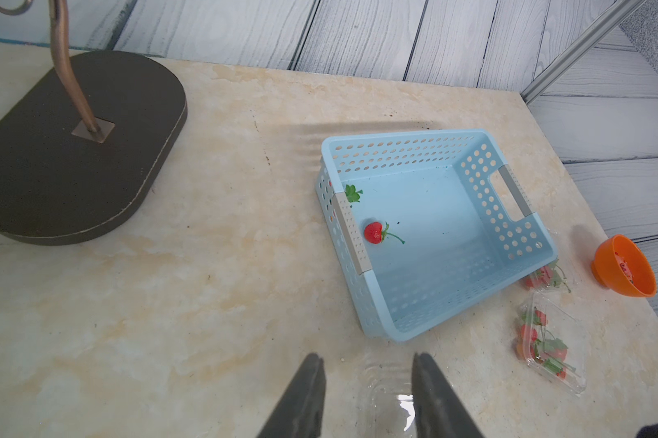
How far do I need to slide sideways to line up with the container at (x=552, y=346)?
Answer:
27.7 centimetres right
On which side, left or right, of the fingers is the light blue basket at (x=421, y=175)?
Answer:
Right
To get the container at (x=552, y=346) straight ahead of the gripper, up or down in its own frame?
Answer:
Down
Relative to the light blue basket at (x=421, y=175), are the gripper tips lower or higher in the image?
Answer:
Lower
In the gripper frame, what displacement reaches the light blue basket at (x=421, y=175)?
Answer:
10.4 centimetres right / 7.9 centimetres down / 35.0 centimetres forward
